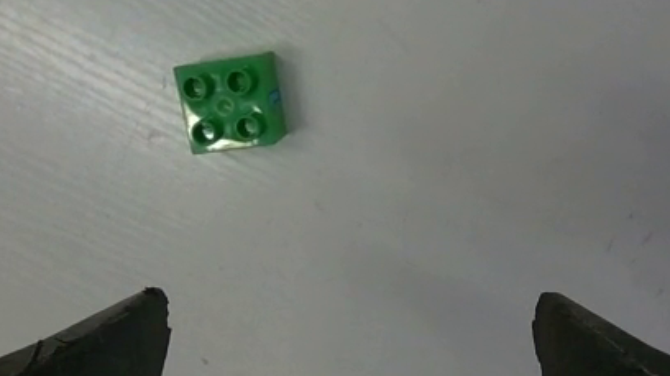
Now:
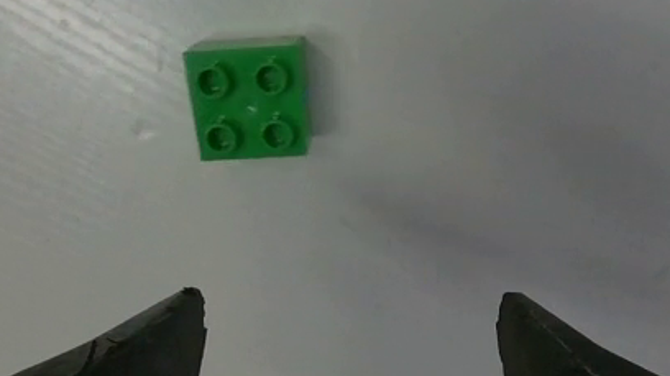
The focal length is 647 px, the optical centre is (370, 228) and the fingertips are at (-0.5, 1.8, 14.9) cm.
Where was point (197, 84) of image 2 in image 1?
[184, 90]
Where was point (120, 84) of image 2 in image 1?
[136, 102]
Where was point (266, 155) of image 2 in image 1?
[242, 144]
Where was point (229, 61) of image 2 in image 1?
[207, 71]
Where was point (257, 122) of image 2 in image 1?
[231, 118]
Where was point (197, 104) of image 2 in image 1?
[185, 106]
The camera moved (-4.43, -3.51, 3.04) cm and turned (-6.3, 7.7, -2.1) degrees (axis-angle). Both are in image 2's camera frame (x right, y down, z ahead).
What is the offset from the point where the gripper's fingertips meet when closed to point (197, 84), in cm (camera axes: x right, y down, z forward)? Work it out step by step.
Match in image 1: (184, 90)
Lens distortion: small
Corrected for the turn = (184, 90) rotated by (6.3, -7.7, 2.1) degrees = (85, -5)
Shift in x = 85 - 197 = -112 px
Pixels from centre = 85 - 370 = -285 px
Depth = (focal length × move right - pixels from centre × move ahead) / shift = (647 × (-4.43) - (-285) × 3.04) / (-112) = (-2866.21 - (-866.4)) / (-112) = -1999.81 / (-112) = 17.9 cm
Right of the camera = (x - centre x) × depth / focal length = (197 - 370) × 17.9 / 647 = -4.8 cm
Down from the camera = (y - centre y) × depth / focal length = (84 - 228) × 17.9 / 647 = -4.0 cm
From the fingertips = (right, down, depth) - fingertips = (-4.8, -4.0, 17.9) - (-0.5, 1.8, 14.9) = (-4.3, -5.8, 3.0) cm
Is that point where the fingertips would close? no
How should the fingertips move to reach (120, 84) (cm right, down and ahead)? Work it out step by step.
Match in image 1: (136, 102)
Lens distortion: small
Corrected for the turn = (136, 102) rotated by (6.3, -7.7, 2.1) degrees = (30, 5)
Shift in x = 30 - 120 = -90 px
Pixels from centre = 30 - 370 = -340 px
Depth = (focal length × move right - pixels from centre × move ahead) / shift = (647 × (-4.43) - (-340) × 3.04) / (-90) = (-2866.21 - (-1033.6)) / (-90) = -1832.61 / (-90) = 20.4 cm
Right of the camera = (x - centre x) × depth / focal length = (120 - 370) × 20.4 / 647 = -7.9 cm
Down from the camera = (y - centre y) × depth / focal length = (84 - 228) × 20.4 / 647 = -4.5 cm
From the fingertips = (right, down, depth) - fingertips = (-7.9, -4.5, 20.4) - (-0.5, 1.8, 14.9) = (-7.4, -6.3, 5.5) cm
Is that point where the fingertips would close? no
